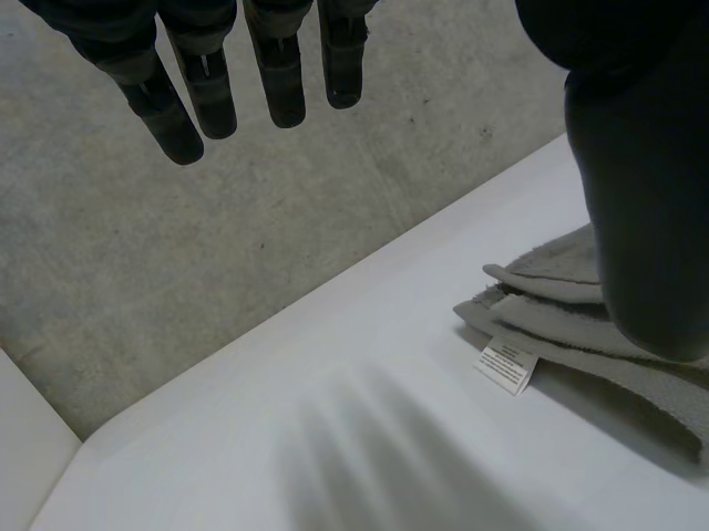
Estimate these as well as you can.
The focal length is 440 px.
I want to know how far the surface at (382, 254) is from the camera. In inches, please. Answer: 26.0 in
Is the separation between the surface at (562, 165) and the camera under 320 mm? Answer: No
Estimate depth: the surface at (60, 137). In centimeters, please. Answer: 56.0 cm
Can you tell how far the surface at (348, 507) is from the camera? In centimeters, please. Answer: 23.6 cm
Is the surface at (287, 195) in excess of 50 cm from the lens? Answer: Yes
